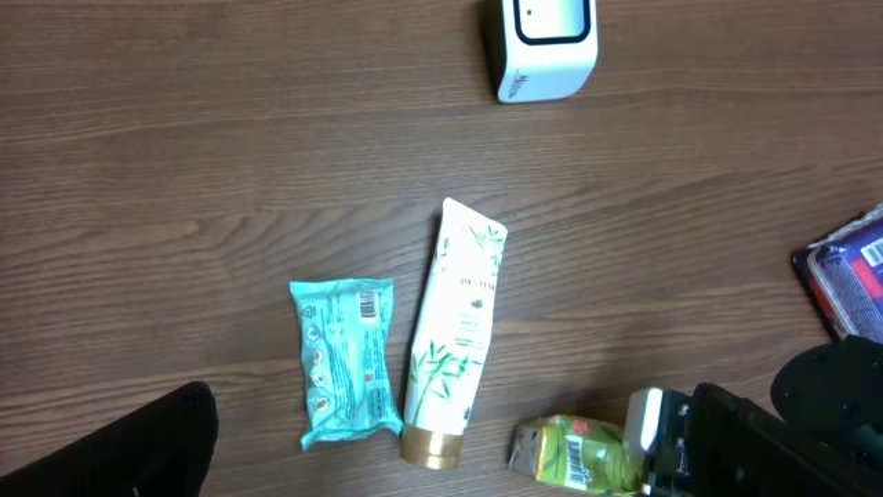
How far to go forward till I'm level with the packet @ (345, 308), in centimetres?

Roughly 23.7 centimetres ahead of the tips.

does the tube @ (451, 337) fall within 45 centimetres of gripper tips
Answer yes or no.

Yes.

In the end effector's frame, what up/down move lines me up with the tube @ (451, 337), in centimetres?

Shift 15.0 centimetres down.

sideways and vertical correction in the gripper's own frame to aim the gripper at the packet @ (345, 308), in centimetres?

You'd move 8.1 centimetres left and 13.2 centimetres down.

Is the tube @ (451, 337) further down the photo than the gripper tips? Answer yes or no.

No.

